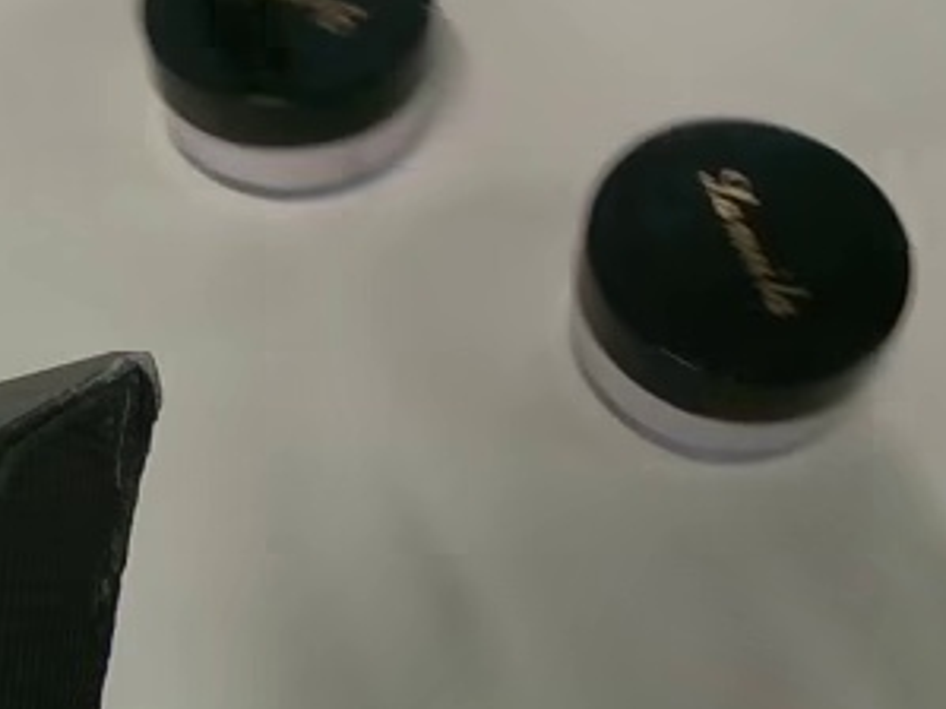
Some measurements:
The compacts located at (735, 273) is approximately 2.0 inches in width.
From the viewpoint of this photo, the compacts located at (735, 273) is 7.7 inches away.
